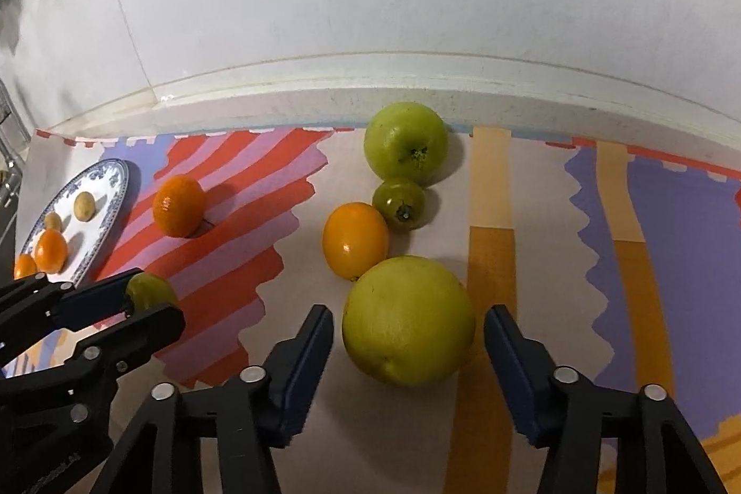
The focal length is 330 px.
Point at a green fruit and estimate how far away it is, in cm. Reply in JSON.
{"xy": [408, 316], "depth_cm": 10.0}
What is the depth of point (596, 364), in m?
0.122
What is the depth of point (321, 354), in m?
0.099
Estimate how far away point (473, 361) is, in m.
0.129
